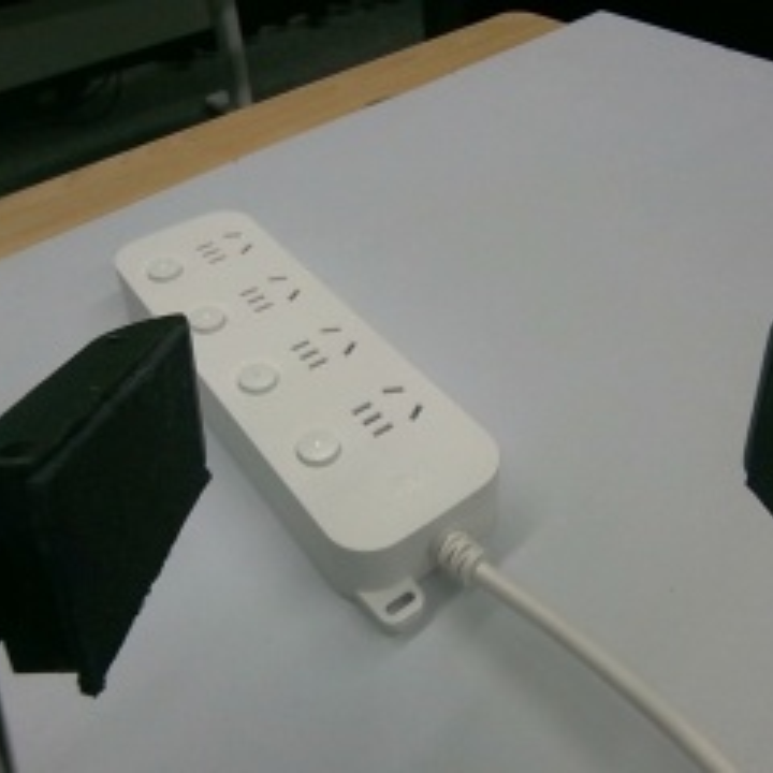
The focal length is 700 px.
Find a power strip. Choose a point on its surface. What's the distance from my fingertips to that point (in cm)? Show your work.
Where the fingertips would meet: pixel (488, 426), depth ≈ 11.2 cm
Power strip: pixel (372, 458), depth ≈ 23.5 cm
Forward = object depth - fingertip depth = 23.5 - 11.2 = 12.3 cm
Right of the fingertips ≈ -2.7 cm
Down from the fingertips ≈ 1.8 cm
Total distance = √(forward² + right² + down²) = √(12.3² + (-2.7)² + 1.8²) = 12.7 cm
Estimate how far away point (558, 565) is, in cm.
24.1
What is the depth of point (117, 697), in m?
0.21
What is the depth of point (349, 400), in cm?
25.4
